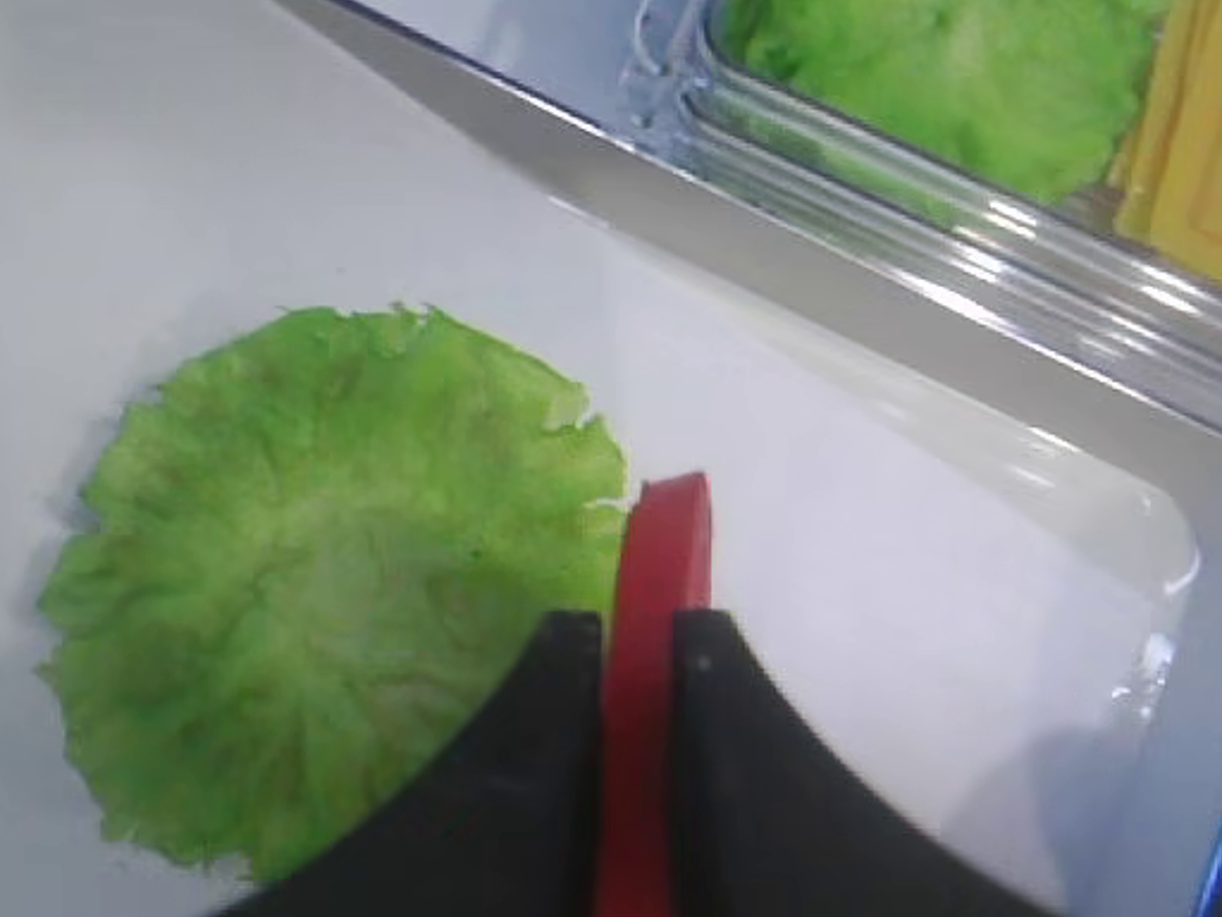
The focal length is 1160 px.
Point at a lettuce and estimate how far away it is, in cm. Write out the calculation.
Location: (344, 509)
Endpoints: (73, 763), (537, 361)
Size in pixels = √((537 − 73)² + (763 − 361)²) = 614 px
Physical size ≈ 11.7 cm
Distance = focal length × physical size ÷ size in pixels = 1160 × 11.7 ÷ 614 = 22.1 cm
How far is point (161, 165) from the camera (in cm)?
25.7
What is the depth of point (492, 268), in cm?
26.7
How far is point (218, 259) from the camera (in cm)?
25.6
